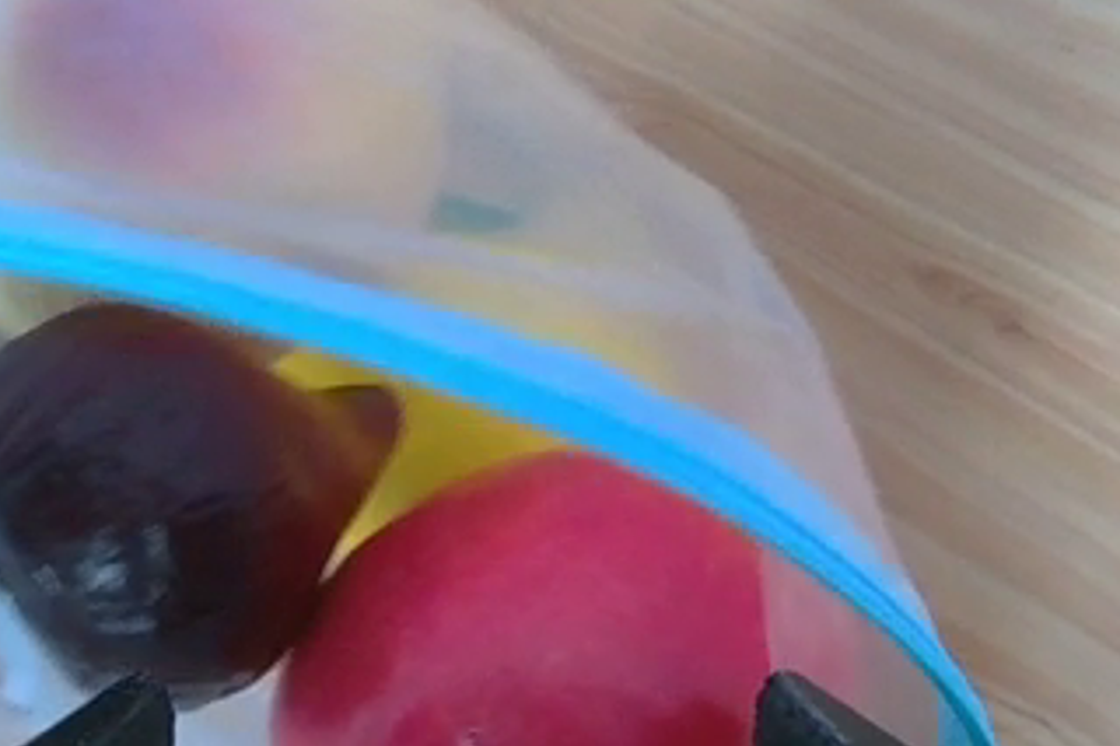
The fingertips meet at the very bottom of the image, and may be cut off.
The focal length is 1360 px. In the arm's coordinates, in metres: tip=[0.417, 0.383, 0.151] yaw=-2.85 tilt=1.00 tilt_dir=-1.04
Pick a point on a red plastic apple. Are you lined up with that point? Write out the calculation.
Red plastic apple: at (526, 674)
Going straight down, the gripper lands at: (469, 714)
Gap right in the picture ~ 0.005 m
Gap up in the picture ~ 0.004 m
Picture right, in the arm's axes = (cos(yaw), sin(yaw)) = (cos(-2.85), sin(-2.85)) = (-0.958, -0.287)
Picture up, in the arm's axes = (-sin(yaw), cos(yaw)) = (0.287, -0.958)
Move = gap right * picture right + gap up * picture up = 0.005 * (-0.958, -0.287) + 0.004 * (0.287, -0.958) = (-0.004, -0.005) m
Goal = tip + move = (0.417, 0.383) + (-0.004, -0.005) = (0.413, 0.378) m
Distance to move = sqrt((-0.004)**2 + (-0.005)**2) = 0.006 m
Lined up (within 0.02 m)? 0.006 < 0.02, so yes
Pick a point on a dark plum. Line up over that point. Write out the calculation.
Dark plum: at (159, 499)
Going straight down, the gripper lands at: (469, 714)
Gap right in the picture ~ -0.029 m
Gap up in the picture ~ 0.023 m
Picture right, in the arm's axes = (cos(yaw), sin(yaw)) = (cos(-2.85), sin(-2.85)) = (-0.958, -0.287)
Picture up, in the arm's axes = (-sin(yaw), cos(yaw)) = (0.287, -0.958)
Move = gap right * picture right + gap up * picture up = -0.029 * (-0.958, -0.287) + 0.023 * (0.287, -0.958) = (0.034, -0.014) m
Goal = tip + move = (0.417, 0.383) + (0.034, -0.014) = (0.451, 0.369) m
Distance to move = sqrt(0.034**2 + (-0.014)**2) = 0.037 m
Lined up before moving (within 0.02 m)? 0.037 >= 0.02, so no
